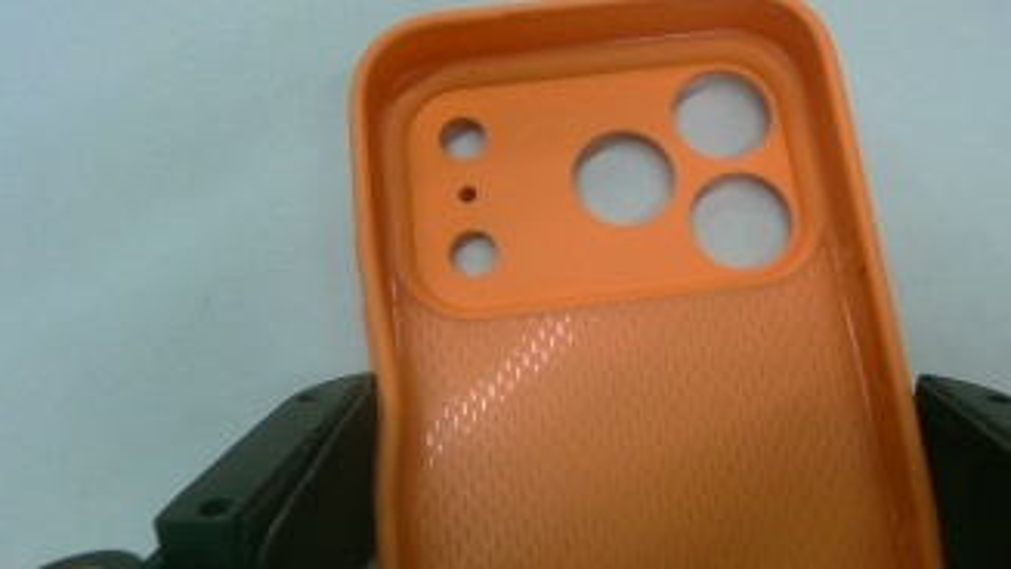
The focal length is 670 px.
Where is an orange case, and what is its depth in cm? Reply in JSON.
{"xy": [663, 564], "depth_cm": 8.6}
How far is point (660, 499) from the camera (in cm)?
8.8
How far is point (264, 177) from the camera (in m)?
0.11
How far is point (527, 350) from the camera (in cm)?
9.3
